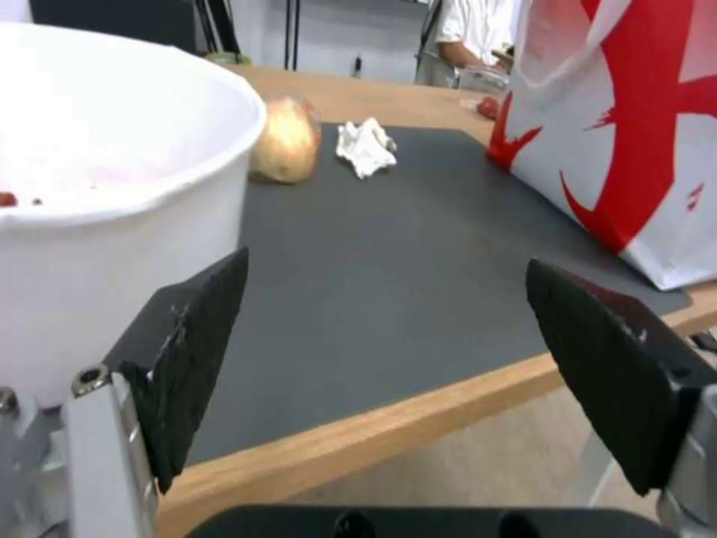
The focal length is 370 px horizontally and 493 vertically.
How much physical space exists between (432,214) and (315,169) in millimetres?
136

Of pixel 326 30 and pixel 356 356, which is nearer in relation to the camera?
pixel 356 356

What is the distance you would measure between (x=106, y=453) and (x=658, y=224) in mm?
451

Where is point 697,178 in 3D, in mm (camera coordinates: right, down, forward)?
(305, -63, 323)

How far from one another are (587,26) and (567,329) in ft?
1.193

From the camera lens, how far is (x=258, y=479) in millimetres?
177

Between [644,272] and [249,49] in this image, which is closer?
[644,272]

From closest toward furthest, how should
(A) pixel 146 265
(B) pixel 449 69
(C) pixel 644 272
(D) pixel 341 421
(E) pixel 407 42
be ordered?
(A) pixel 146 265
(D) pixel 341 421
(C) pixel 644 272
(B) pixel 449 69
(E) pixel 407 42

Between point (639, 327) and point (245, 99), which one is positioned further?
point (245, 99)

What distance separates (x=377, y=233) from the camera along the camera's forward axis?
34.6 centimetres

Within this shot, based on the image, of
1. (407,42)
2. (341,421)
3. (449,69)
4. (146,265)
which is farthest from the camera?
(407,42)

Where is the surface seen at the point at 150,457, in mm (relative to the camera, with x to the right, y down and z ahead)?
(-44, 30, 76)

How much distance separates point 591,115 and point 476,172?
0.155m

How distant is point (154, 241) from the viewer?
0.508 ft

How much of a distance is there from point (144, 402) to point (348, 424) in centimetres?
14.1

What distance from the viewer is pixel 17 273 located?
0.415ft

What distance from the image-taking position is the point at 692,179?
326 millimetres

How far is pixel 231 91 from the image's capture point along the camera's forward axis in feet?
0.812

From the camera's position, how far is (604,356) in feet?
0.298

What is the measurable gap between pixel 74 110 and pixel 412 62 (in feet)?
11.047

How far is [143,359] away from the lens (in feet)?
0.249

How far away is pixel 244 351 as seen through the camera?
221 millimetres

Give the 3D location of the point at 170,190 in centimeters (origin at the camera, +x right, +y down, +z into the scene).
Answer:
(-7.4, -2.4, 14.4)
